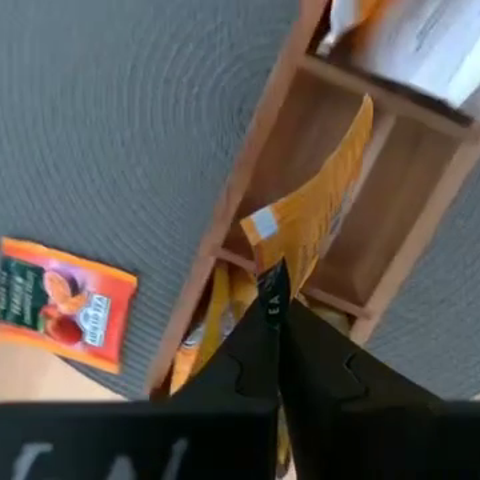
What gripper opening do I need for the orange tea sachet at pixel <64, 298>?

7.4 cm

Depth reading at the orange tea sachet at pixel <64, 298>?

23.9 cm

